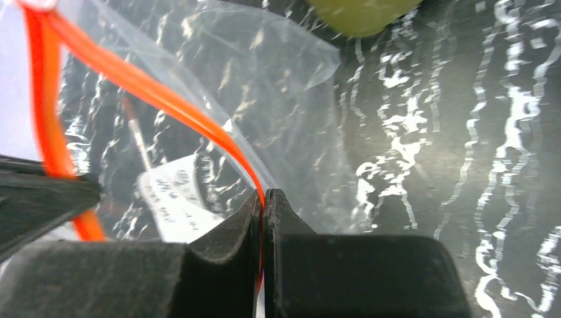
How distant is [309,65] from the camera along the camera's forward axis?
14.64 inches

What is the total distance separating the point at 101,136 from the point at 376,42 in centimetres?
45.9

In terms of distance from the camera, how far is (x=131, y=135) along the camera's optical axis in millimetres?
465

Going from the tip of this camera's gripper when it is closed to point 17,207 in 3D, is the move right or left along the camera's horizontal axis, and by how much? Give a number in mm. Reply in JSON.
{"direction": "left", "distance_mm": 110}

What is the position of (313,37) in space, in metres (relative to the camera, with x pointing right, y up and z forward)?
(0.043, 0.162, 0.373)

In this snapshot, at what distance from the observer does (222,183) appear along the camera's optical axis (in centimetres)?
40.4

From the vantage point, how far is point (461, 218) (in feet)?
0.999

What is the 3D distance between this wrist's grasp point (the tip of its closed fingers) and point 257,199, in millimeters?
18

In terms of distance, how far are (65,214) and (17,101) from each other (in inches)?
21.32

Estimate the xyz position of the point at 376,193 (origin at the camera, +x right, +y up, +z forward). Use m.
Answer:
(0.112, -0.036, 0.335)

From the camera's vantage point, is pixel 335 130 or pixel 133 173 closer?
pixel 335 130

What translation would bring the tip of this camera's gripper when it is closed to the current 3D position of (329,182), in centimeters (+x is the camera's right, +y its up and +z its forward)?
(6.8, -0.8, 20.5)

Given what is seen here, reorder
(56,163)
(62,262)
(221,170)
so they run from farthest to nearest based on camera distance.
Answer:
(221,170), (56,163), (62,262)

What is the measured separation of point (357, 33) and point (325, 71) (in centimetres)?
5.7

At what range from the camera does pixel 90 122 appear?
50.0cm

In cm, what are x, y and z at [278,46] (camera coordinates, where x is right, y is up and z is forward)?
(-0.3, 15.7, 38.8)

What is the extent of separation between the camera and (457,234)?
30.5 centimetres

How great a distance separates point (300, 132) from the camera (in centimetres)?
37.1

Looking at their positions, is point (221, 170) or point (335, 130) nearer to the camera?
point (335, 130)

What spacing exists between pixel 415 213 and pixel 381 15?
21.8 centimetres

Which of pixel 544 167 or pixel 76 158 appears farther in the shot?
pixel 76 158

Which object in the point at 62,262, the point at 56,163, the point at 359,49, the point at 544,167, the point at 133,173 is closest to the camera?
the point at 62,262

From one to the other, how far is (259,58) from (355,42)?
0.424 feet

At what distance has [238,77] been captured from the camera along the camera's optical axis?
0.406 m

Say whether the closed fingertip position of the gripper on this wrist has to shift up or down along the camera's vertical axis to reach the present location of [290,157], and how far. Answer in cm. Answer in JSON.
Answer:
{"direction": "up", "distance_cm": 2.3}

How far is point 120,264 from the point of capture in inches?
1.27

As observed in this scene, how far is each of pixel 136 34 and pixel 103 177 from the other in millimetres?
248
